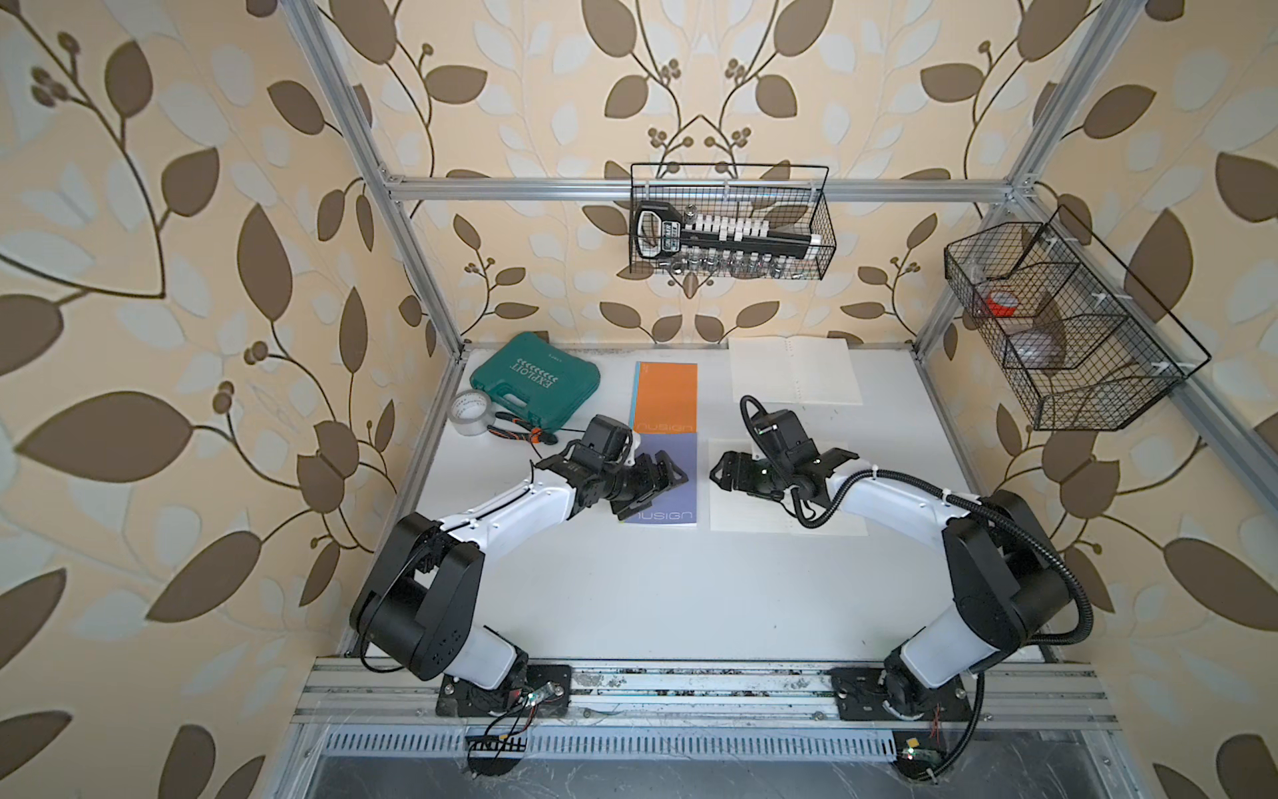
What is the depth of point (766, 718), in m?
0.74
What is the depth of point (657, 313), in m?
1.20
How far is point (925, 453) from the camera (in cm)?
103.5
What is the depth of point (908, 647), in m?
0.64
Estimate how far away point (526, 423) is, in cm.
106.3
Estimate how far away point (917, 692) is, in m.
0.65
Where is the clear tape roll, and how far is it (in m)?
(472, 411), 1.103 m
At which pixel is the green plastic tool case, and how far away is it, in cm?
(527, 377), 110.6 cm
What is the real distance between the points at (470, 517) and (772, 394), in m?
0.79
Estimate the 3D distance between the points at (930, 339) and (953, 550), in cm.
89.1
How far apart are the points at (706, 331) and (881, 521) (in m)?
0.74
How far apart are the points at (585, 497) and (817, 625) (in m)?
0.48
